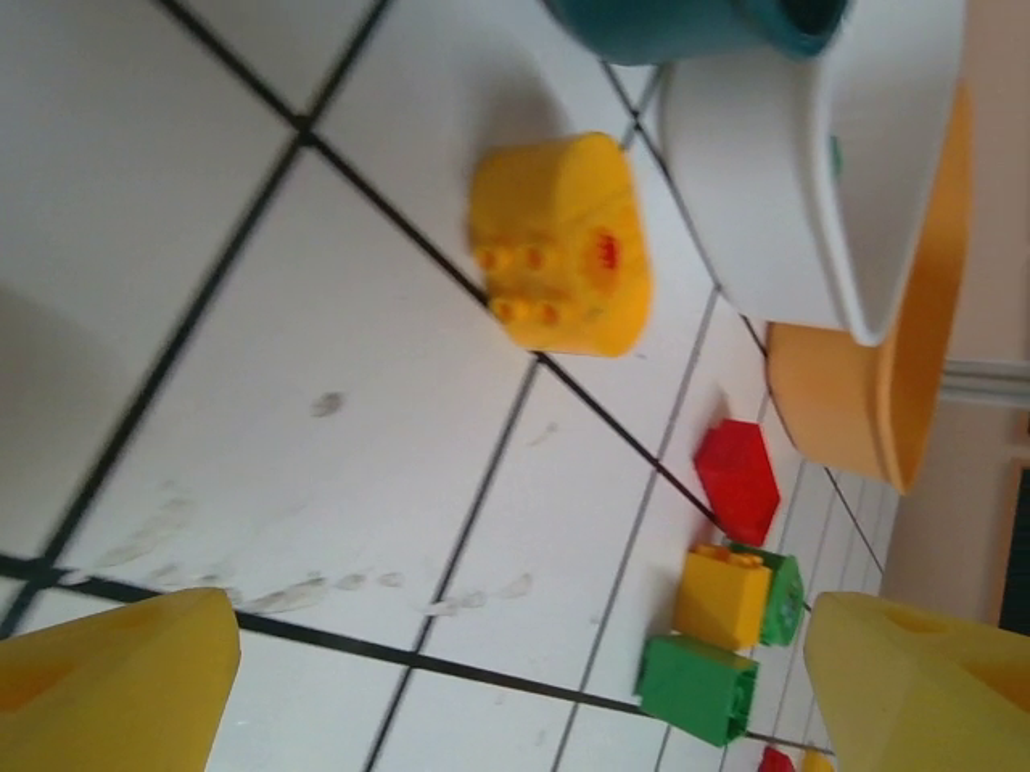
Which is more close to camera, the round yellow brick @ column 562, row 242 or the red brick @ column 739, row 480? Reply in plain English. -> Between the round yellow brick @ column 562, row 242 and the red brick @ column 739, row 480, the one closer to the camera is the round yellow brick.
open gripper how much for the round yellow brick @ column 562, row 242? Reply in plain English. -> The round yellow brick @ column 562, row 242 has a width of 5.1 cm.
